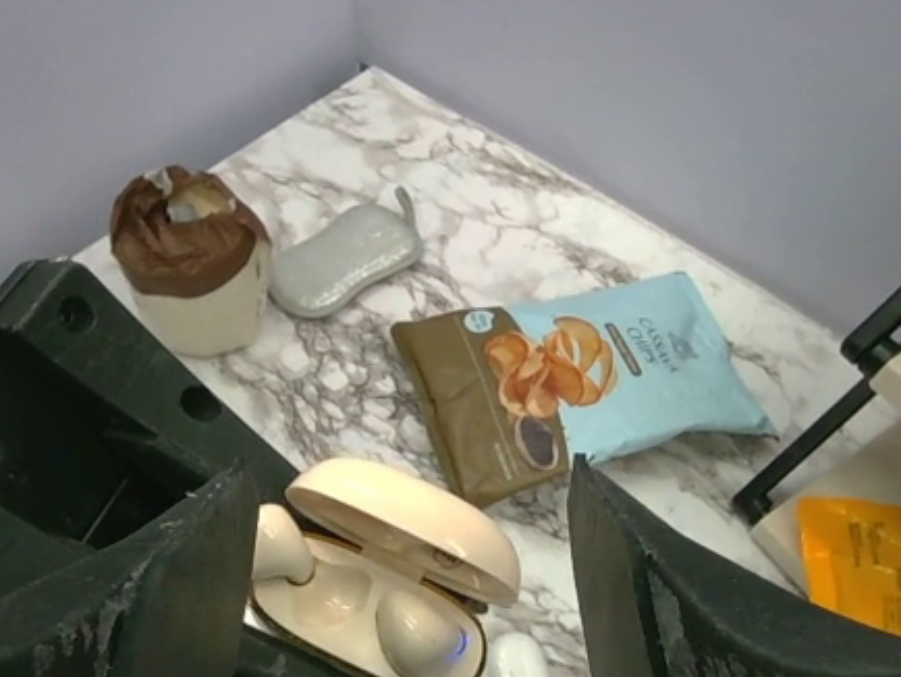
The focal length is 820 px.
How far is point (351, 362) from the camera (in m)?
0.72
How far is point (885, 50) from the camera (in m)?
0.58
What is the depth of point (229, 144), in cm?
91.6
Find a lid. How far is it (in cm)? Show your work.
Location: (376, 505)
Edges: (300, 476), (517, 570)
Apparent size = sqrt((517 - 300)**2 + (570 - 476)**2) = 236 px
Real size ~ 4.9 cm
Depth = focal length * real size / apparent size = 820 * 4.9 / 236 = 17.0 cm
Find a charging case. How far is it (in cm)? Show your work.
Location: (407, 536)
Edges: (343, 668), (430, 484)
Apparent size = sqrt((430 - 343)**2 + (668 - 484)**2) = 204 px
Real size ~ 4.2 cm
Depth = focal length * real size / apparent size = 820 * 4.2 / 204 = 16.9 cm
